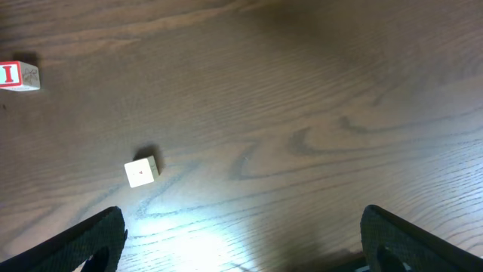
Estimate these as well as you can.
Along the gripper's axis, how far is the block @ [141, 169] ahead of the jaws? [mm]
Approximately 185 mm.

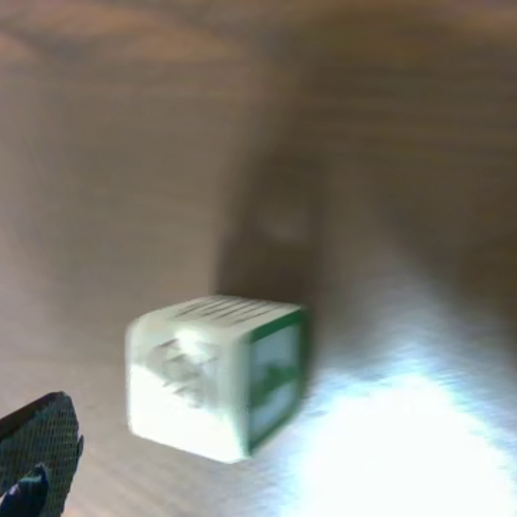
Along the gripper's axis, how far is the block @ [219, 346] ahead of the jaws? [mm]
Approximately 9 mm.

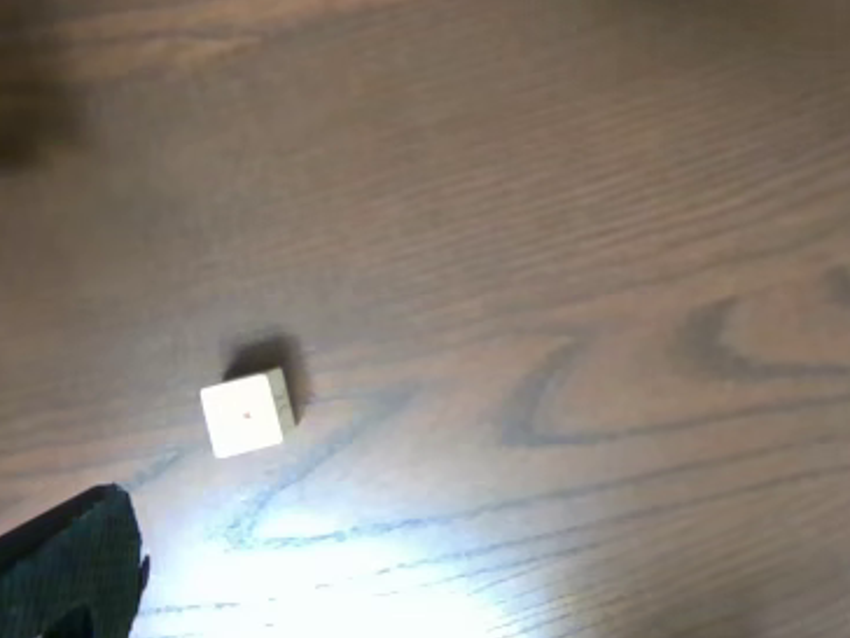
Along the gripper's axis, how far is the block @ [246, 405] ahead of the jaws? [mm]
Approximately 200 mm.

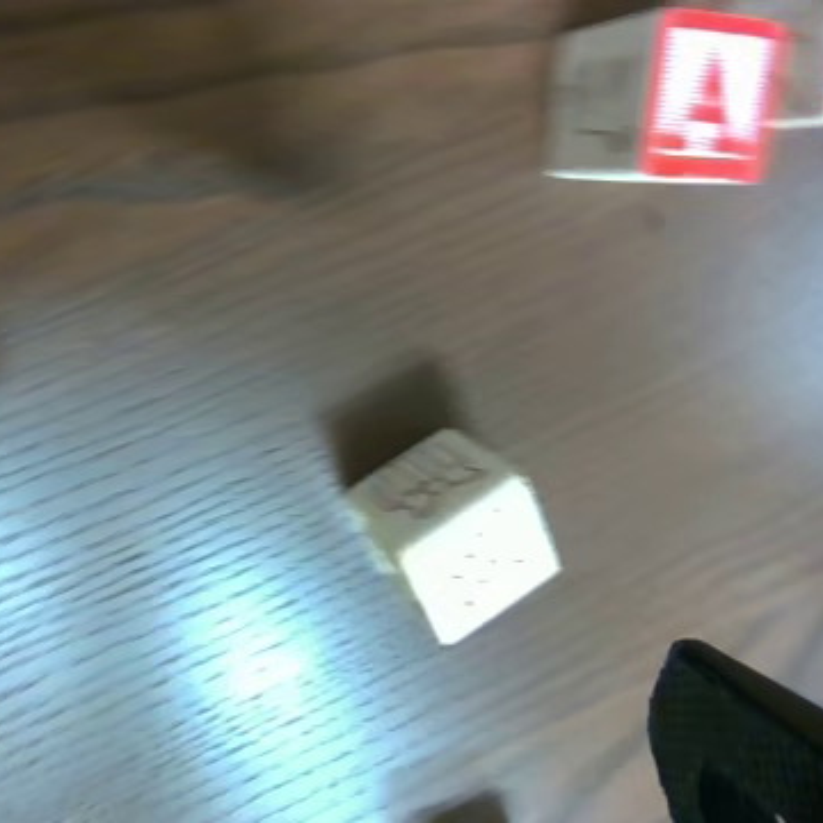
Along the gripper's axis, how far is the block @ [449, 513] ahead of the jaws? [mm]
Approximately 55 mm.

